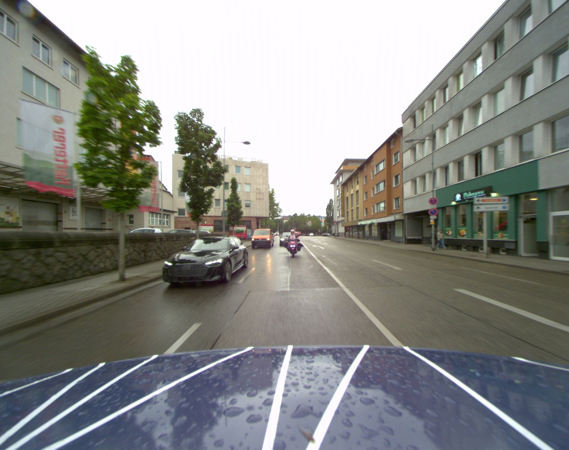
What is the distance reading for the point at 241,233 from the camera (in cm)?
4062

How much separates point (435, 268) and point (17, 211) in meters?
27.1

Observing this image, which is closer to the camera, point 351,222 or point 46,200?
point 46,200

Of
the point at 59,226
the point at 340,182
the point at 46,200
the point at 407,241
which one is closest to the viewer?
the point at 46,200

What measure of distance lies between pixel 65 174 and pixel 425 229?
93.8ft

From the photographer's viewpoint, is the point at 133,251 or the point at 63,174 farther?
the point at 133,251

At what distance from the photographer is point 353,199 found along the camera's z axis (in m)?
44.8

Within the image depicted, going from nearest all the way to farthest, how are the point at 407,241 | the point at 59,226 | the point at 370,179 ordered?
the point at 59,226 < the point at 407,241 < the point at 370,179

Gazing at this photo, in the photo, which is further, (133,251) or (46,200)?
(46,200)

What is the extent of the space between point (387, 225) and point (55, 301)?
33.4m

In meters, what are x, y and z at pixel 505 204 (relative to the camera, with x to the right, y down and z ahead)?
(12.30, -1.11, 12.14)

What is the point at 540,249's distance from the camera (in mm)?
11039

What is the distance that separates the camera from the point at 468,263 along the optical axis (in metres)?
11.5

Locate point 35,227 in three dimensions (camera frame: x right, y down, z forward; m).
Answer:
(-19.68, 0.22, 18.48)

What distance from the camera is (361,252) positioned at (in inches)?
662

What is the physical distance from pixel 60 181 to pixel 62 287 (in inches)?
151

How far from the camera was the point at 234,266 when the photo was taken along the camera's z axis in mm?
8061

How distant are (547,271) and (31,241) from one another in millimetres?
18173

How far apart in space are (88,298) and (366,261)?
10.9 metres

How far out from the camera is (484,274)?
8.44 metres

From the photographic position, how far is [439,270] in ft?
29.7

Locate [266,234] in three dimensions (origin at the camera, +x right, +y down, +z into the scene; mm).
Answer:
(-1765, 959, 22986)

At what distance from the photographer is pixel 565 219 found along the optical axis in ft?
36.1
